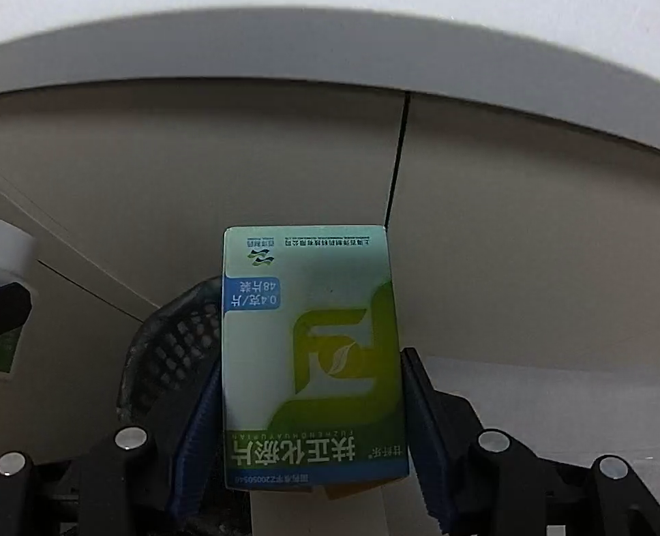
(1) camera distance: point x=91, y=43 less than point x=191, y=404? (yes/no)
Solution: No.
(2) Point x=289, y=417 and point x=297, y=28: which one is nearer to the camera?
Solution: point x=289, y=417
(3) Out of point x=155, y=101 and point x=235, y=477, which is closer in?
Solution: point x=235, y=477
(4) Between point x=463, y=59 and the green medicine box at x=313, y=357, which is further from where the shot was taken?
Solution: point x=463, y=59
(5) How far apart, point to point, are the green medicine box at x=313, y=357 and point x=289, y=417 in cm? Leave out the unit.
Solution: 1.7
